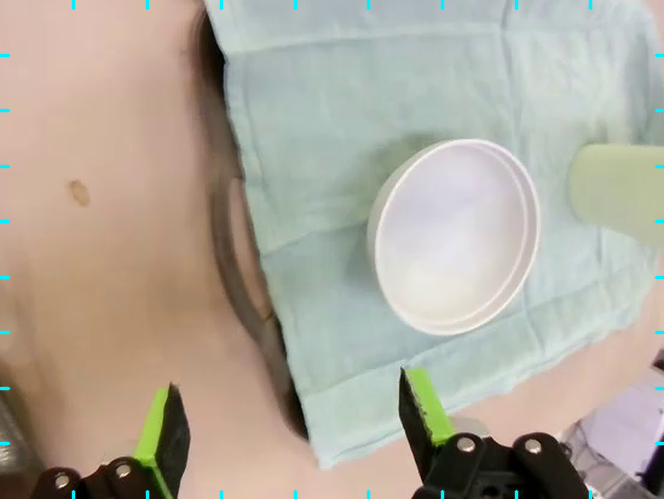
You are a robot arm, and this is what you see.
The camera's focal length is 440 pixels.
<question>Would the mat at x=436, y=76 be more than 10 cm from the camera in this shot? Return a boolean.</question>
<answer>True</answer>
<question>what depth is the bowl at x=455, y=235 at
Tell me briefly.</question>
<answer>About 27.4 cm from the camera.</answer>
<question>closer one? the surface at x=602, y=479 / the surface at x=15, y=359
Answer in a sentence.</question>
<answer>The surface at x=15, y=359 is the nearer one.</answer>
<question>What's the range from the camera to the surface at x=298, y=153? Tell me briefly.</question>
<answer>24.4 cm or so.</answer>
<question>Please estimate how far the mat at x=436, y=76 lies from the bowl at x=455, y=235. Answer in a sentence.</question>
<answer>I get 10.2 cm.</answer>
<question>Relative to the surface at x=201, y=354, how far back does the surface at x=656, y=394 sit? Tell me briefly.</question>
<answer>123.2 cm, approximately.</answer>
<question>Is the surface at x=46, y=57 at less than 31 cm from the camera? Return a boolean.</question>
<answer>True</answer>
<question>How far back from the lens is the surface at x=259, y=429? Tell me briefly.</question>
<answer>About 29.6 cm from the camera.</answer>
